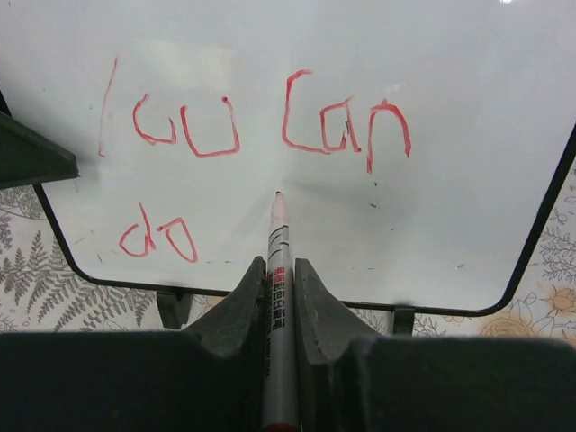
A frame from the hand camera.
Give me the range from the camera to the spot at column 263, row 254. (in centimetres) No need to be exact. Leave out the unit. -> 24
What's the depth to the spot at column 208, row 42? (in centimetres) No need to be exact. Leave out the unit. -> 18
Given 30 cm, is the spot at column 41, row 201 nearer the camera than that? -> yes
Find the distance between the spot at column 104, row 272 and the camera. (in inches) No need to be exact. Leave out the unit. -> 11
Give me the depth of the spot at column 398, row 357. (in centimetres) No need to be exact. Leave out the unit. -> 3
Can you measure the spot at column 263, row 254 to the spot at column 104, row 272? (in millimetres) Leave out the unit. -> 120
